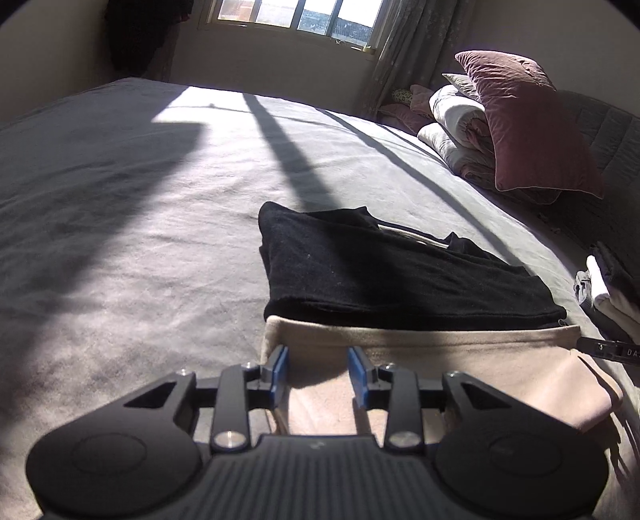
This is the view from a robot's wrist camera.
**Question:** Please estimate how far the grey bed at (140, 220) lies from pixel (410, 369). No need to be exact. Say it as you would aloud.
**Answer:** Twenty-six centimetres.

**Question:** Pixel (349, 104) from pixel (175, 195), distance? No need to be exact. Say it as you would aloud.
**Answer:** Two hundred thirty-two centimetres.

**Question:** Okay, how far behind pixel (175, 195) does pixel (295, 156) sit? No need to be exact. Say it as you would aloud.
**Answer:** Twenty-one centimetres.

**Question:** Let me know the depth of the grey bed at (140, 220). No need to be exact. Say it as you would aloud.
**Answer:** Twenty-four centimetres.

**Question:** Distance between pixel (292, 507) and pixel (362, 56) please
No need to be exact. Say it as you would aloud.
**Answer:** Two hundred sixty-two centimetres.

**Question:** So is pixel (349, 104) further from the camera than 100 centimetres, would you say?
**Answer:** Yes.

